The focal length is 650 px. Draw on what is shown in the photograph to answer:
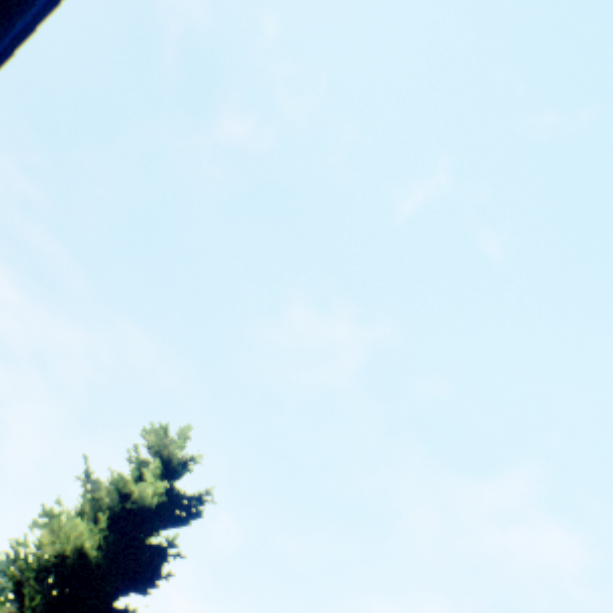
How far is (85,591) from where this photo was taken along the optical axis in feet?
65.6

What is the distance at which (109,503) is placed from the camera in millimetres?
21653

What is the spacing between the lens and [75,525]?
20.0 m

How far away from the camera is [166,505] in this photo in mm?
22153

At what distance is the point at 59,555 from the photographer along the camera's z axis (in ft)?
68.0

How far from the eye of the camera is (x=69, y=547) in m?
19.4

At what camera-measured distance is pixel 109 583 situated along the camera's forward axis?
64.5 ft

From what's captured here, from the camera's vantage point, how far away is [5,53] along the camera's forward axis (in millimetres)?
7492

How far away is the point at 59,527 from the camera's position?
19.9 meters
